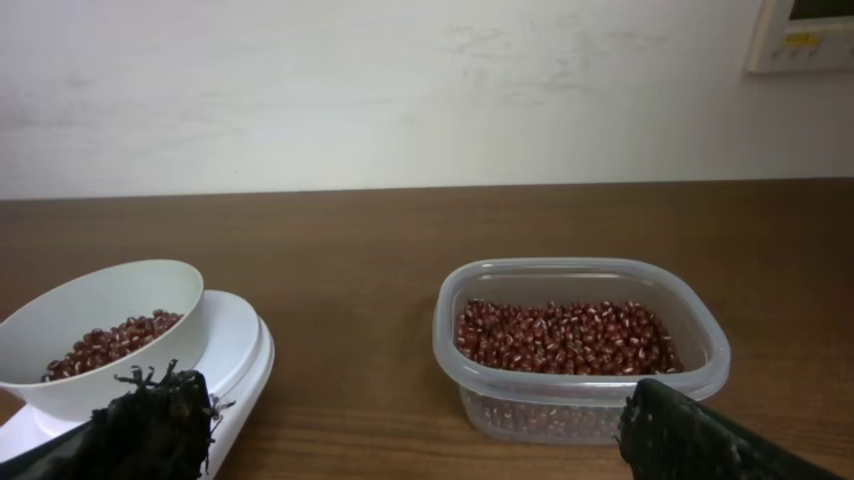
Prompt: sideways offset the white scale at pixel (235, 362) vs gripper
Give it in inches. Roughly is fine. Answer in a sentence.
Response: Lining my fingers up with the white scale at pixel (235, 362) takes a sideways move of 5 in to the left.

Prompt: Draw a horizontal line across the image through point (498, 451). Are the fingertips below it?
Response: No.

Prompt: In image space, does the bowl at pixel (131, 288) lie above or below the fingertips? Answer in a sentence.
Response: The bowl at pixel (131, 288) appears above the fingertips in the photo.

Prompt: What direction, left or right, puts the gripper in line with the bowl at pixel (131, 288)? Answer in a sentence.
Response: To grasp the bowl at pixel (131, 288), the jaws have to slide left.

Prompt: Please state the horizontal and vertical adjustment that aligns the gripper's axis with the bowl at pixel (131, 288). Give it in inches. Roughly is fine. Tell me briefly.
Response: You'd move 9 in to the left and 4 in down.

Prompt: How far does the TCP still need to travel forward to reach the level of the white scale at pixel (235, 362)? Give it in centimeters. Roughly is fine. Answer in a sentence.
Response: Measured along the approach axis, the fingertips are short of the white scale at pixel (235, 362) by 16 cm.

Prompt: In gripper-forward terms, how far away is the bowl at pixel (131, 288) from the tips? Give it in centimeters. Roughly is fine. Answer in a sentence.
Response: Counting only the direction the gripper points, the bowl at pixel (131, 288) is ahead of the jaw tips by 21 cm.

